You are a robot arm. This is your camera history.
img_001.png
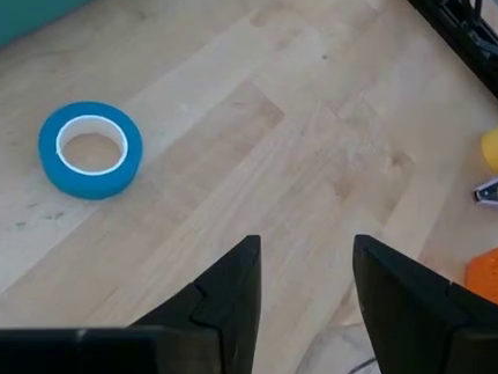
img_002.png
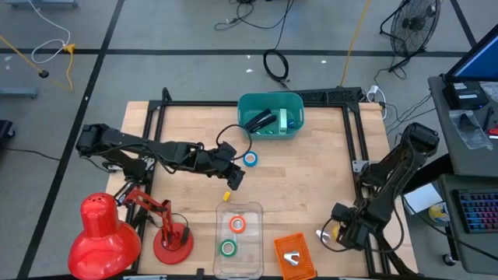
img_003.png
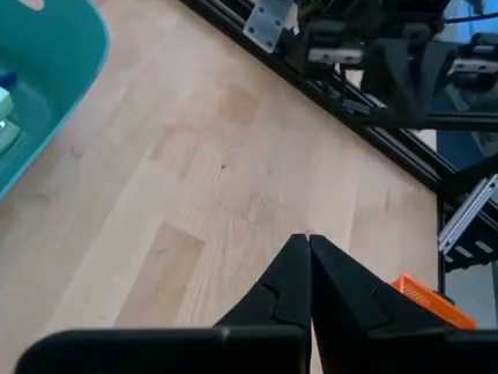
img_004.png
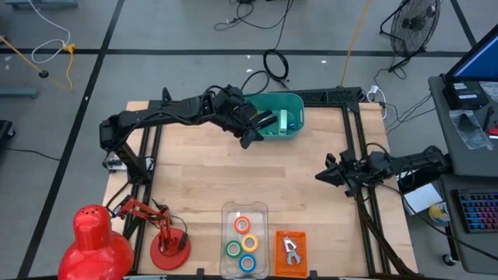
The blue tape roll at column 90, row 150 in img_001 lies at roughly 27.1 centimeters from the camera.
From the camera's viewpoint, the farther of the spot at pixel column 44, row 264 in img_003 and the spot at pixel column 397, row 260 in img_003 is the spot at pixel column 397, row 260 in img_003.
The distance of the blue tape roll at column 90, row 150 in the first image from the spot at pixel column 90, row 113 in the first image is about 2.9 centimeters.
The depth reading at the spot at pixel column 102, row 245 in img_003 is 33.4 centimeters.
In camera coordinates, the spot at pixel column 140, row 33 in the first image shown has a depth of 31.3 centimeters.
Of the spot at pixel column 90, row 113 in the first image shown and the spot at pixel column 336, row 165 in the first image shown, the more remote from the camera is the spot at pixel column 336, row 165 in the first image shown.
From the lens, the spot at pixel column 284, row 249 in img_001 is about 30.4 centimeters away.
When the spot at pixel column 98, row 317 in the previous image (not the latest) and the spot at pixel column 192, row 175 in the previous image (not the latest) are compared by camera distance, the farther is the spot at pixel column 192, row 175 in the previous image (not the latest).
